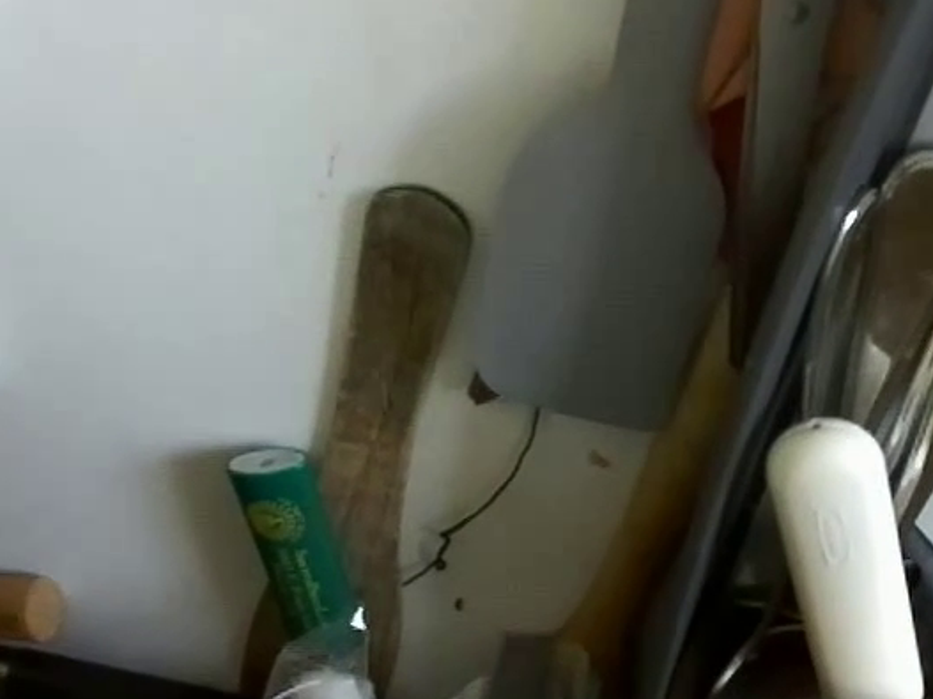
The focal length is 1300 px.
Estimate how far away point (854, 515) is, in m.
0.322
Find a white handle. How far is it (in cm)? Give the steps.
Position in the image: (825, 460)
Edge pixels: (795, 585), (902, 564)
Apparent size = √((902 - 795)² + (585 - 564)²) = 109 px
Real size ≈ 2.8 cm
Distance from the camera = focal length · real size / apparent size = 1300 · 2.8 / 109 = 33.4 cm
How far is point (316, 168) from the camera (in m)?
0.330
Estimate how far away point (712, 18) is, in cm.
28.8
